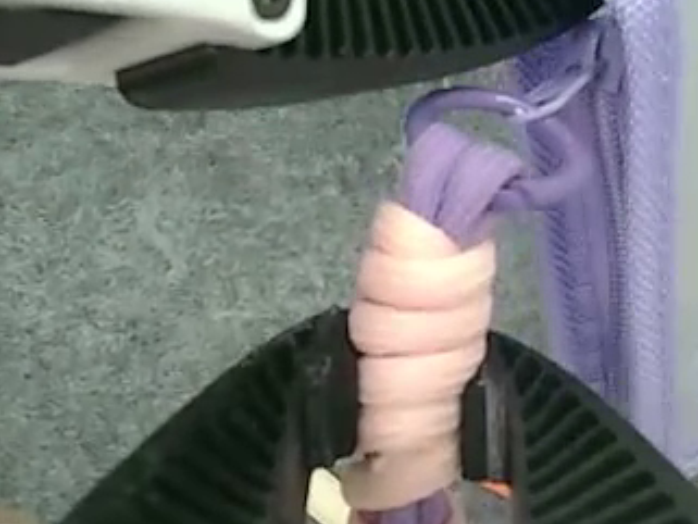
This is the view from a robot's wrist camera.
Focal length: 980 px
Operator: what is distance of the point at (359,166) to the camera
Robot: 265 mm
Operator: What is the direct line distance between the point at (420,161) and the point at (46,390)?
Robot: 181 mm
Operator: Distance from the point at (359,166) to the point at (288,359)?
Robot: 148 mm
